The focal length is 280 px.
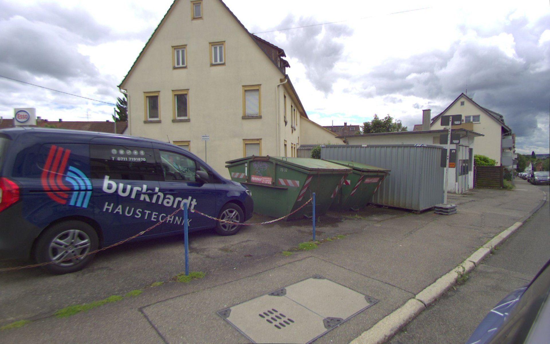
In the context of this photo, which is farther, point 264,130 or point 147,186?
point 264,130

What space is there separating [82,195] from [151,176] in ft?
3.13

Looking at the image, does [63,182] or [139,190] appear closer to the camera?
[63,182]

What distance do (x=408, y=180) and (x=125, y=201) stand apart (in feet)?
27.5

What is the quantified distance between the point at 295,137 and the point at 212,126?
29.8ft

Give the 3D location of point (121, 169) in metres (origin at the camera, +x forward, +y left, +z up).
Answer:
(4.74, 2.50, -0.01)

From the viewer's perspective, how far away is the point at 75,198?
360cm

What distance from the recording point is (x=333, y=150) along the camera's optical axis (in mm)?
11542

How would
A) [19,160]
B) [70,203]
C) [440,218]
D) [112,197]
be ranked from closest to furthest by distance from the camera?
[19,160] < [70,203] < [112,197] < [440,218]

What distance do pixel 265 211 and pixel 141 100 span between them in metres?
14.4

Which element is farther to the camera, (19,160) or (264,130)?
(264,130)

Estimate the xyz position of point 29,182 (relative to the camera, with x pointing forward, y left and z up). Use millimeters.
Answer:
(3284, 2790, -157)

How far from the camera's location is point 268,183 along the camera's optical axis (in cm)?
754

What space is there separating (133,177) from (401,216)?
277 inches

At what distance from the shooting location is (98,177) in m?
3.83

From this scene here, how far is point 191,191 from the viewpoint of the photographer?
4.85m

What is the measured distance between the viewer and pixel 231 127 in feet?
56.4

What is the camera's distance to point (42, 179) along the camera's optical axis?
11.0 feet

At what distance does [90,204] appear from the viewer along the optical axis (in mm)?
3704

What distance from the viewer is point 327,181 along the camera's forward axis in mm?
7239

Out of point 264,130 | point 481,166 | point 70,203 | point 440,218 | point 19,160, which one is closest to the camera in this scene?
point 19,160

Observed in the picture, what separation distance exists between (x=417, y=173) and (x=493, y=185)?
69.5ft

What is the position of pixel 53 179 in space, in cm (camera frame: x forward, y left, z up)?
(345, 264, -13)
